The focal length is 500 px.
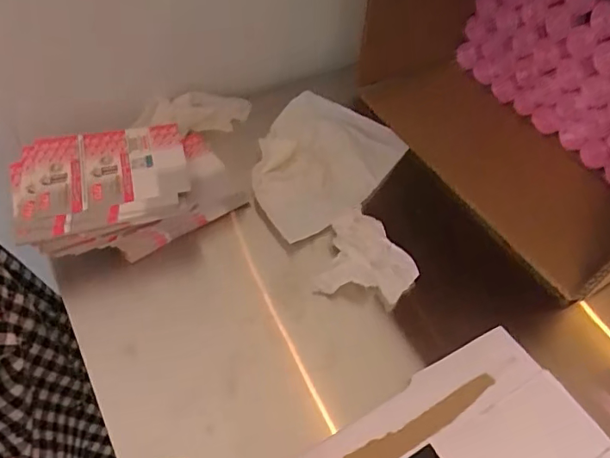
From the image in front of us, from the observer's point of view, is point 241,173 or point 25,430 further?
point 241,173

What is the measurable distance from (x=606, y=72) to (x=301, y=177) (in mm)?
276

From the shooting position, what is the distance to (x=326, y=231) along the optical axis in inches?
16.50

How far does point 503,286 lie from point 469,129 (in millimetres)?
181

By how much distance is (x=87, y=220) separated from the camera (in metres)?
0.360

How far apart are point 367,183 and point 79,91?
0.264m

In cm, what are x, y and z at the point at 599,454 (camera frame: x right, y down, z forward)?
(18.5, 14.2, 31.8)

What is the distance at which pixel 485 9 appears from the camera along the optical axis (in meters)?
0.511

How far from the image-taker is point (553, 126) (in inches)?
19.26

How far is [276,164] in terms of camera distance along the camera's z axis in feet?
1.495

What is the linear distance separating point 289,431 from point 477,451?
119 millimetres

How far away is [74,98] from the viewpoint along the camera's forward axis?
0.445 meters

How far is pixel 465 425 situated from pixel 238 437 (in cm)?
14.5

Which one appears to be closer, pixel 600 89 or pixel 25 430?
pixel 25 430

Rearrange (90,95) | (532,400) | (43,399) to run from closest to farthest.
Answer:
1. (532,400)
2. (43,399)
3. (90,95)

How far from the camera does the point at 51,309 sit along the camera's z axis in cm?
42.9

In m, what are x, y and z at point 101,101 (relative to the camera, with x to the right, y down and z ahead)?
(-0.181, -0.113, 0.447)

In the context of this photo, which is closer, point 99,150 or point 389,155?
point 99,150

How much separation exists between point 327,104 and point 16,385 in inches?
14.20

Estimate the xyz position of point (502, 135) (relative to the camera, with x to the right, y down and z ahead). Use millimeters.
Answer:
(212, -100, 542)

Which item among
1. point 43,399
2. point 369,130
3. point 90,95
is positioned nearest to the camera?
point 43,399

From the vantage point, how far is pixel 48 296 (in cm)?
43.0

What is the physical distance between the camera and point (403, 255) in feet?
1.323
